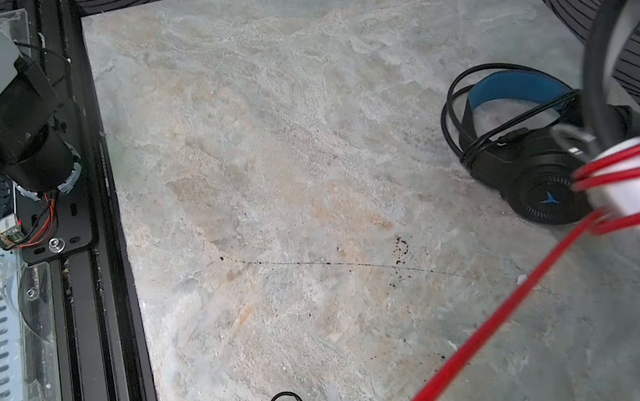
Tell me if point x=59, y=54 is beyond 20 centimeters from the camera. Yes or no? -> yes
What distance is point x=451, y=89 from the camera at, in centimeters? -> 48 centimeters
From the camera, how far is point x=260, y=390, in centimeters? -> 32 centimeters
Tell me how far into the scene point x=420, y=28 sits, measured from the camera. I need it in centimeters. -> 58 centimeters
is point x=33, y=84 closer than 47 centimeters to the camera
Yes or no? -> yes
